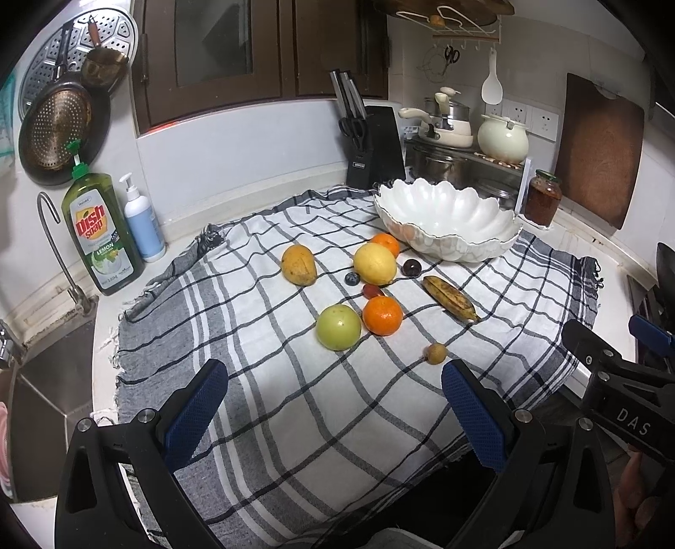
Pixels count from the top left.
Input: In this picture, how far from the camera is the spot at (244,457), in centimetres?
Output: ~18.6 cm.
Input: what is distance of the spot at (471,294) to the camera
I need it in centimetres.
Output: ~34.0 cm.
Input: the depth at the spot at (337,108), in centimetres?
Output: ~57.4 cm.
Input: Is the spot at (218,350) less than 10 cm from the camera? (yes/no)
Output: No.
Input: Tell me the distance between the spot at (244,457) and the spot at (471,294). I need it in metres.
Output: ~0.348 m.
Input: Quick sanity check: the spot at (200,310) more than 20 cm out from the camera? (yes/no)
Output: Yes.
